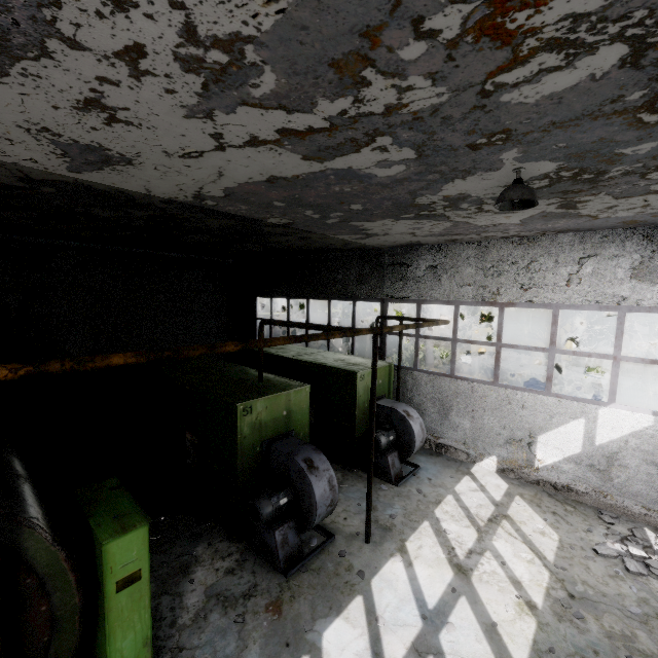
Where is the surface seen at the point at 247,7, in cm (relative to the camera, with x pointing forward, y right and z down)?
(201, -50, -196)

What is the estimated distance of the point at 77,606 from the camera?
3414 mm

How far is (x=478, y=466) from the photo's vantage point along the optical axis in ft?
33.6

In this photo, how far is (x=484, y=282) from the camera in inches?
386

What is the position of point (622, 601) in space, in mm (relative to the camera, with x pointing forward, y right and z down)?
(5719, 5102, 4745)

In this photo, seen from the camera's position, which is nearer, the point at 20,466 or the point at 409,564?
the point at 20,466

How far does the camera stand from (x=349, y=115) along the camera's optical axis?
126 inches

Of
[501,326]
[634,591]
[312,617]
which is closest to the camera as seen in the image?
[312,617]

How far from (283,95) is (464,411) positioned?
10037mm

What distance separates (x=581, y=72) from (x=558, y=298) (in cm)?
745

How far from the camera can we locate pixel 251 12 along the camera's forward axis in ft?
6.72

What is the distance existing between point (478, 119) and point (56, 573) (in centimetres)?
609

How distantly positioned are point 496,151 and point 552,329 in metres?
6.66

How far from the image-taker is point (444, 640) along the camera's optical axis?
5.01 m

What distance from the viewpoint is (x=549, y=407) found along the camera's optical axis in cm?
890

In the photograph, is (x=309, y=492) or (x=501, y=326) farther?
(x=501, y=326)

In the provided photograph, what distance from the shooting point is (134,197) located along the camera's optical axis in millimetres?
6223

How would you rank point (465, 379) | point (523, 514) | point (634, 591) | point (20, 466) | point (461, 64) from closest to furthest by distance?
point (461, 64) → point (20, 466) → point (634, 591) → point (523, 514) → point (465, 379)

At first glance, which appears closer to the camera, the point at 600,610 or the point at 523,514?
the point at 600,610

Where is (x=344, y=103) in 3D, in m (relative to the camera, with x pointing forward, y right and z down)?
(2.99, 0.14, -2.05)

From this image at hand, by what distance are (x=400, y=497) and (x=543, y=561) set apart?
10.3 ft

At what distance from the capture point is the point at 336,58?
2420mm

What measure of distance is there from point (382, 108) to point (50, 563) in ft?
17.7
